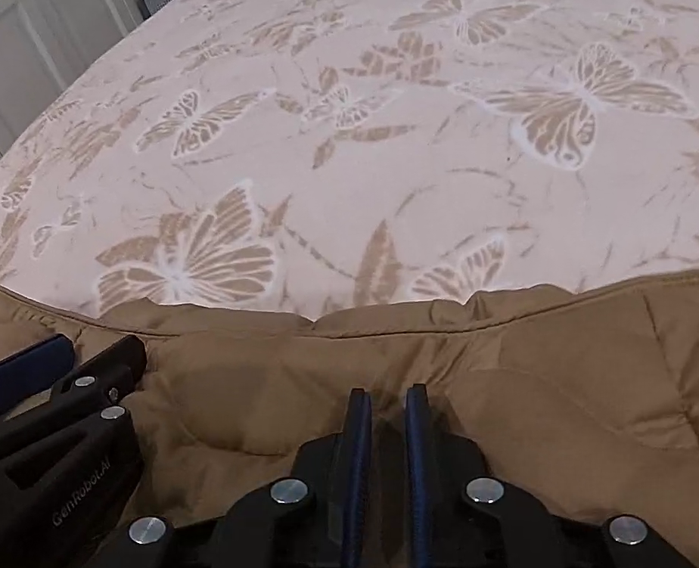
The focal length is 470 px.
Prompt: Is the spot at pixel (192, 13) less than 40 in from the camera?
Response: Yes.

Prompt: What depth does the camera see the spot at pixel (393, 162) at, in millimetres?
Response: Approx. 265 mm.

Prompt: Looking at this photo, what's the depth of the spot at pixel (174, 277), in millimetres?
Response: Approx. 259 mm.

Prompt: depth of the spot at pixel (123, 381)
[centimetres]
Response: Approx. 14.8 cm.

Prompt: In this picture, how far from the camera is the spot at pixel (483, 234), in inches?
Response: Approx. 8.4 in.

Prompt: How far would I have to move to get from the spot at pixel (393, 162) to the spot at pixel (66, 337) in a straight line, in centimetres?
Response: Approx. 19.8 cm.

